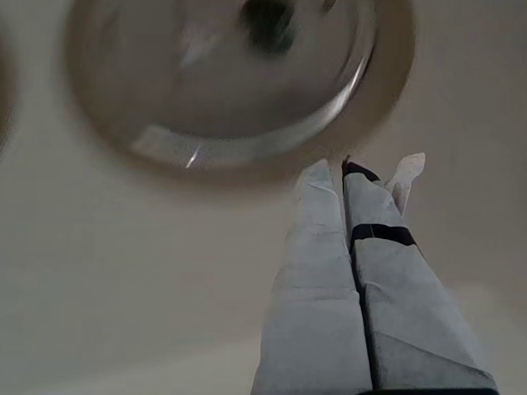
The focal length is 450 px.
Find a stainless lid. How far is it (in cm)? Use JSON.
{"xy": [221, 41], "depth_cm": 39.0}
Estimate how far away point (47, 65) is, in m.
0.39
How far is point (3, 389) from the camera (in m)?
0.32
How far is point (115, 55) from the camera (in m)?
0.39
